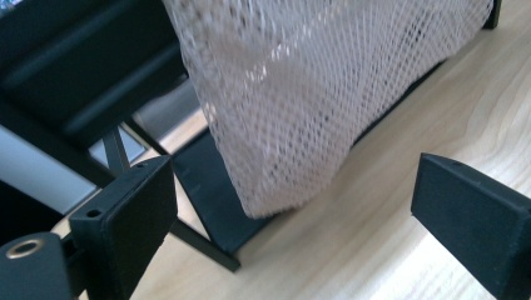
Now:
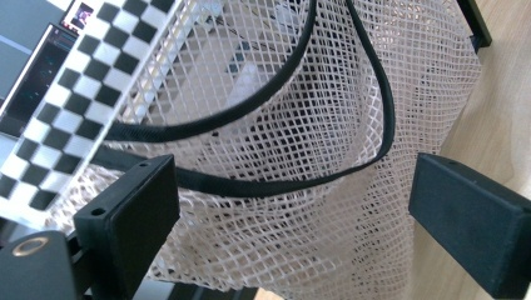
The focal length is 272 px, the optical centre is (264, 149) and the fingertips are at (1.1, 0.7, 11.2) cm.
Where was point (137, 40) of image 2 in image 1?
out of view
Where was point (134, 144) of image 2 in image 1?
out of view
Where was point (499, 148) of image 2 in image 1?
[461, 112]
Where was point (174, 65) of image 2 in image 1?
out of view
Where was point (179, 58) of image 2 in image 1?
out of view
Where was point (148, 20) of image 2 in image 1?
out of view
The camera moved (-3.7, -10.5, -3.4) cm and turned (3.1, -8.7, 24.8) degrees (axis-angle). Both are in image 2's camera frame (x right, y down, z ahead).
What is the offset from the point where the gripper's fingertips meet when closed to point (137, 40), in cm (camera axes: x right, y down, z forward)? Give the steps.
In image 1: out of view, so can't triangulate
Estimated depth ≈ 11.8 cm
Right of the camera = (x - centre x) * depth / focal length = (137 - 264) * 11.8 / 272 = -5.5 cm
Down from the camera = (y - centre y) * depth / focal length = (40 - 149) * 11.8 / 272 = -4.7 cm
Offset = (right, down, depth) - fingertips = (-5.5, -4.7, 11.8) - (1.1, 0.7, 11.2) = (-6.6, -5.4, 0.6) cm
Between the fingers? no
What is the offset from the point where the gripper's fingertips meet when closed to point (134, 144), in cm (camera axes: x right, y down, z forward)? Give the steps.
In image 1: out of view, so can't triangulate
Estimated depth ≈ 12.3 cm
Right of the camera = (x - centre x) * depth / focal length = (134 - 264) * 12.3 / 272 = -5.9 cm
Down from the camera = (y - centre y) * depth / focal length = (144 - 149) * 12.3 / 272 = -0.2 cm
Offset = (right, down, depth) - fingertips = (-5.9, -0.2, 12.3) - (1.1, 0.7, 11.2) = (-7.0, -0.9, 1.1) cm
Between the fingers? no
